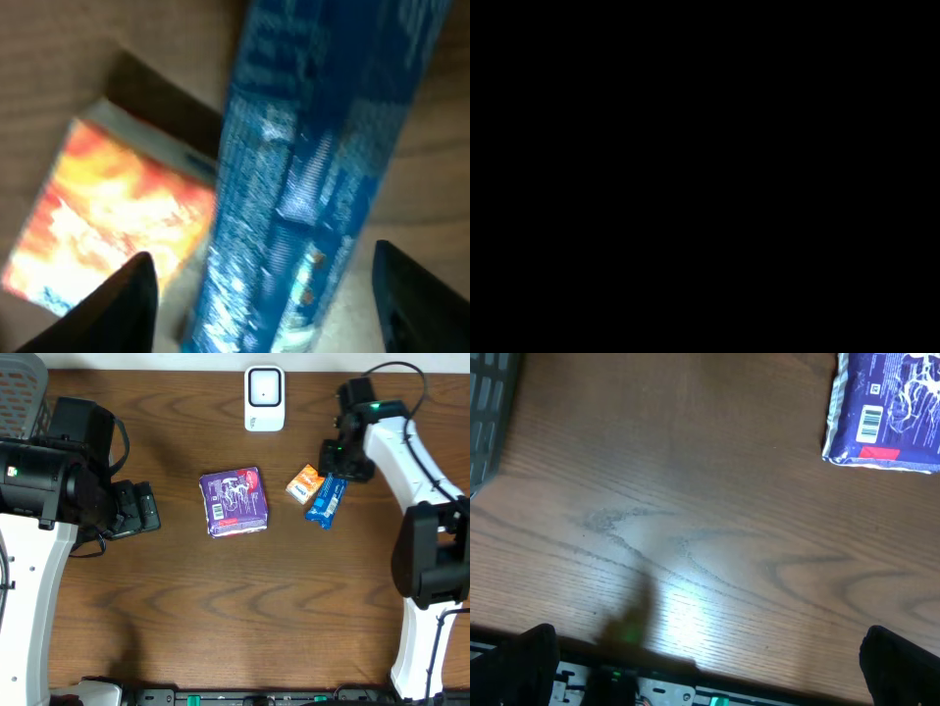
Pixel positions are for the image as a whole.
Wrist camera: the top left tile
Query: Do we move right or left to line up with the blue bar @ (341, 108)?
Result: right
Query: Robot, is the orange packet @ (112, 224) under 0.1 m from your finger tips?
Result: yes
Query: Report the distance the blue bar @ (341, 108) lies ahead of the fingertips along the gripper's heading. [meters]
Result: 0.017 m
